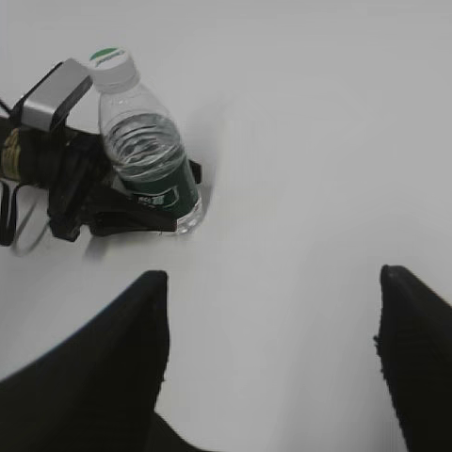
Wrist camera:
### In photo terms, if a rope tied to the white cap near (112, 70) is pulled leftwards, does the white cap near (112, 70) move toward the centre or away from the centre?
away from the centre

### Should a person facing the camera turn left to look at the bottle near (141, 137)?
no

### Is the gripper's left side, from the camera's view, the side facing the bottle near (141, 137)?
yes

